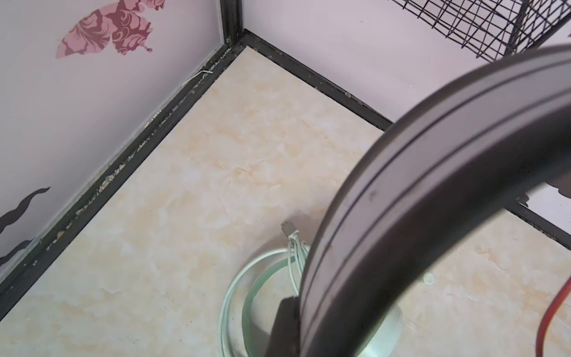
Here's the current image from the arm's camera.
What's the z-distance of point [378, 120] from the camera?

568 millimetres

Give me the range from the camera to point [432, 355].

452 millimetres

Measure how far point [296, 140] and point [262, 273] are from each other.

209 millimetres

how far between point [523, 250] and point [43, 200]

755 millimetres

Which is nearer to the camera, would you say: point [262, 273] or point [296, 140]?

point [262, 273]

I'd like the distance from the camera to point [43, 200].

466 millimetres

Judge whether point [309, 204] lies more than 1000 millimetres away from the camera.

nope

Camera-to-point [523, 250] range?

511 millimetres

